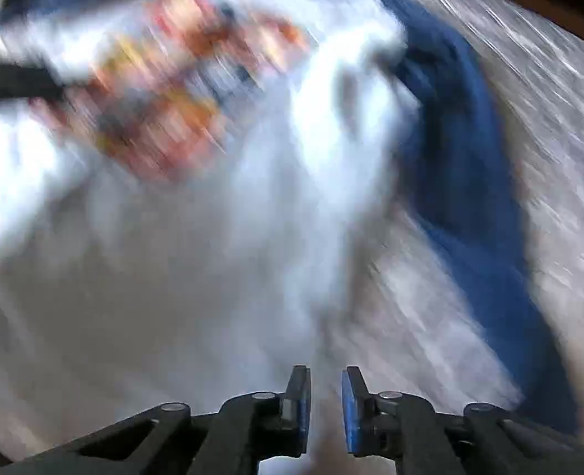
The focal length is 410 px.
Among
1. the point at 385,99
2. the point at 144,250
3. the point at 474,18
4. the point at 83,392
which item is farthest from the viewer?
the point at 474,18

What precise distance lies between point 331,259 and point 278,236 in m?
0.032

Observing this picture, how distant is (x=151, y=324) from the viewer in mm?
206

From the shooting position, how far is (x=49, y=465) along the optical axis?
56mm

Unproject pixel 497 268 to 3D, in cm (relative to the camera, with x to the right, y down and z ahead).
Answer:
(12.0, 1.6, 22.3)

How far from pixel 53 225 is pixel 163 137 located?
0.091 meters

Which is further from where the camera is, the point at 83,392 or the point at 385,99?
the point at 385,99

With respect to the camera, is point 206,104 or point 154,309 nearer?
point 154,309

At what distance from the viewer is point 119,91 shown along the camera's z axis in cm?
28.4

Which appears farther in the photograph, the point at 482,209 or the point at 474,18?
the point at 474,18

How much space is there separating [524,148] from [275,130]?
0.622 feet

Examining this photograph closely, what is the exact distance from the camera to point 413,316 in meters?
0.214

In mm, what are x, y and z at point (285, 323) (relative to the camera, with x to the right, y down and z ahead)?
(-4, 44, 209)

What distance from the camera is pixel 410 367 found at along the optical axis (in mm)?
200

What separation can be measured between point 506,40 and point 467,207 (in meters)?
0.246

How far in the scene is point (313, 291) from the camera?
0.218m

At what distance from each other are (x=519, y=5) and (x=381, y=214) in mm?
393

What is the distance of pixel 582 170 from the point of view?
0.277m

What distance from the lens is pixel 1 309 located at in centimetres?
20.4

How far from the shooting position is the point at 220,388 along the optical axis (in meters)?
0.192

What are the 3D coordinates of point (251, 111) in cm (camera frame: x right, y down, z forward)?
(-2.9, -8.6, 27.5)

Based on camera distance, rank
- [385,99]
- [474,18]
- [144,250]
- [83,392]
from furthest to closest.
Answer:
1. [474,18]
2. [385,99]
3. [144,250]
4. [83,392]

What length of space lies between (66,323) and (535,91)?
0.409 m
